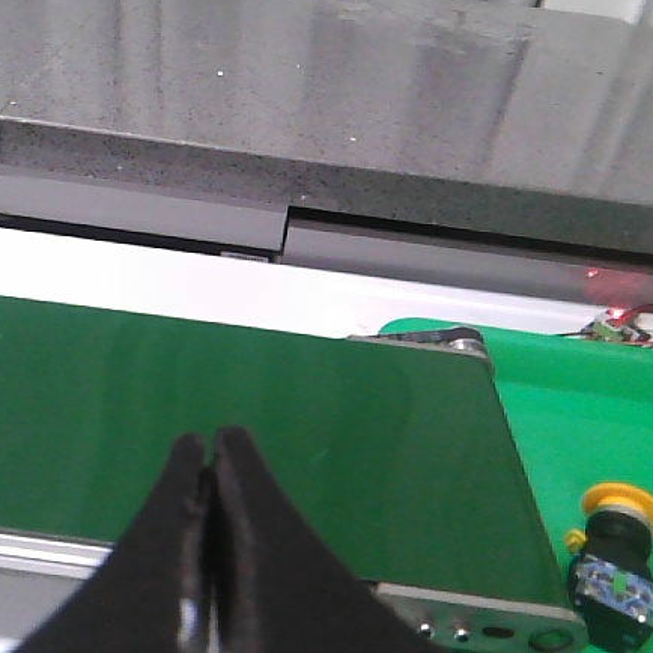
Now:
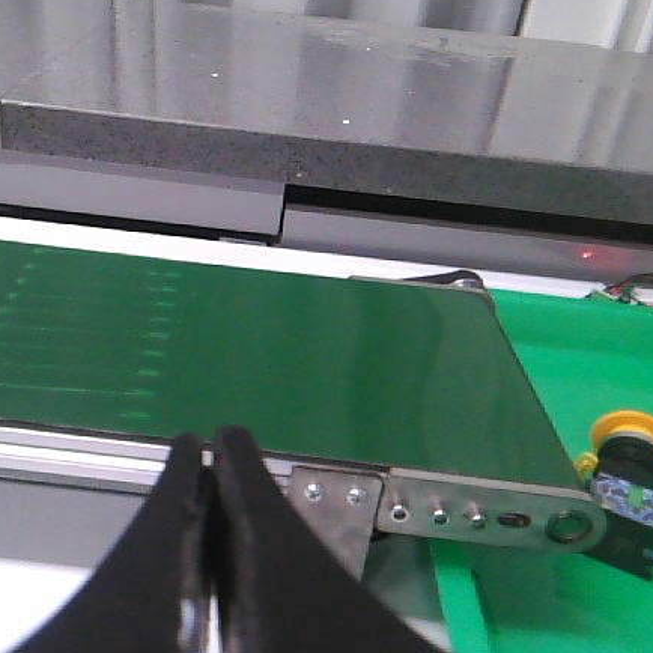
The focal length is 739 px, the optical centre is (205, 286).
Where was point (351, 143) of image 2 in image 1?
[356, 168]
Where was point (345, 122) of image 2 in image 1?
[351, 139]
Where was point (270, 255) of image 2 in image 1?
[271, 272]
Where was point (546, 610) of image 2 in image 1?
out of view
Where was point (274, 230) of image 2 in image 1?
[277, 246]
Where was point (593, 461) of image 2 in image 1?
[581, 538]
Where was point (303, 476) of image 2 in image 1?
hidden
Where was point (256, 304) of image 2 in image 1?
[253, 374]
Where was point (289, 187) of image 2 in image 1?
[293, 208]
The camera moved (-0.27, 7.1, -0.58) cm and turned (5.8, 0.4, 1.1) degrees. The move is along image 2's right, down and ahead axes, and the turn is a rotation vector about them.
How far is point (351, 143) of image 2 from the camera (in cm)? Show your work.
In image 1: (356, 168)
Lens distortion: small
Corrected for the turn = (356, 168) rotated by (-5.8, -0.4, -1.1) degrees = (347, 241)
Parallax in y = 241 − 143 = 98 px
Pixels from centre = 241 − 286 = -45 px
Depth = (focal length × move down − pixels from centre × move ahead) ÷ parallax = (739 × 7.1 − (-45) × (-0.58)) ÷ 98 = (5246.9 − 26.1) ÷ 98 = 5220.8 ÷ 98 = 53.3 cm
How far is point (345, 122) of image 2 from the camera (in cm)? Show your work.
In image 1: (351, 139)
Lens distortion: small
Corrected for the turn = (351, 139) rotated by (-5.8, -0.4, -1.1) degrees = (341, 213)
Parallax in y = 213 − 122 = 91 px
Pixels from centre = 213 − 286 = -73 px
Depth = (focal length × move down − pixels from centre × move ahead) ÷ parallax = (739 × 7.1 − (-73) × (-0.58)) ÷ 91 = (5246.9 − 42.34) ÷ 91 = 5204.56 ÷ 91 = 57.2 cm
